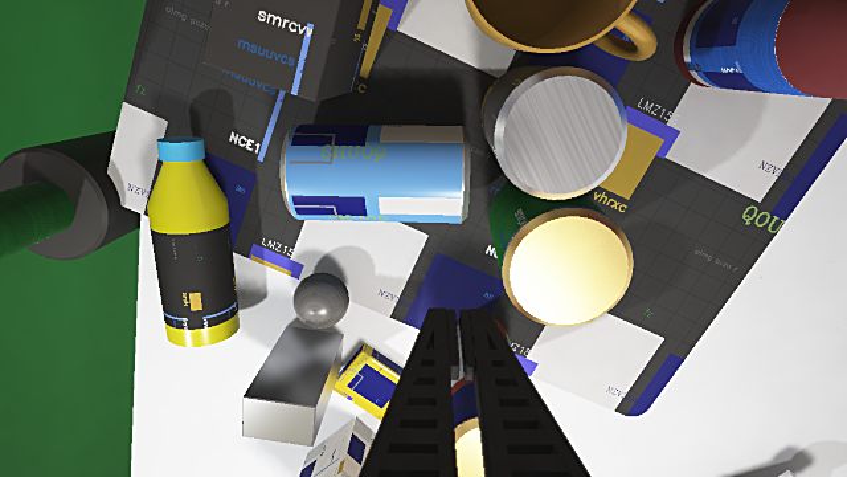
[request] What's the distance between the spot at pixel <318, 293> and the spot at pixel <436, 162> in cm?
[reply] About 13.8 cm
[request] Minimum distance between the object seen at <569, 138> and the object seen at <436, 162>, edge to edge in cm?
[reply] About 1.0 cm
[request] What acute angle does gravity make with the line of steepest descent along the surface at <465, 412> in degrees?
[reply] About 0°
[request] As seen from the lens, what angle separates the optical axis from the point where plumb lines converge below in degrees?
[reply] About 19°
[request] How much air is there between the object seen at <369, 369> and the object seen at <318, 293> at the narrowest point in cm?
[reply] About 3.7 cm
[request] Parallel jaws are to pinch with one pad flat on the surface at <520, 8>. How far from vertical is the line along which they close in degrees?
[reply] About 0°
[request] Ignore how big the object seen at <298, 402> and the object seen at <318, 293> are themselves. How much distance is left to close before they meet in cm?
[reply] About 2.0 cm
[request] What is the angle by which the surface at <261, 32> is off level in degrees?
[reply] About 0°
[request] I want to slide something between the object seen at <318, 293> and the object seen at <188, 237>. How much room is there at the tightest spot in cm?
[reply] About 4.6 cm
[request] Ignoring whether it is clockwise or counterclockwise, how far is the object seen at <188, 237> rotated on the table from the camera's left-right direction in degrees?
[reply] About 88°
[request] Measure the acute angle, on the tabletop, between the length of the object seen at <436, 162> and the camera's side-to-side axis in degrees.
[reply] About 0°
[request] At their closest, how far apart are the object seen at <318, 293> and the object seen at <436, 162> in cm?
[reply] About 5.0 cm
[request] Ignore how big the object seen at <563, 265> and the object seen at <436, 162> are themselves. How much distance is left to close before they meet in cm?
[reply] About 1.9 cm
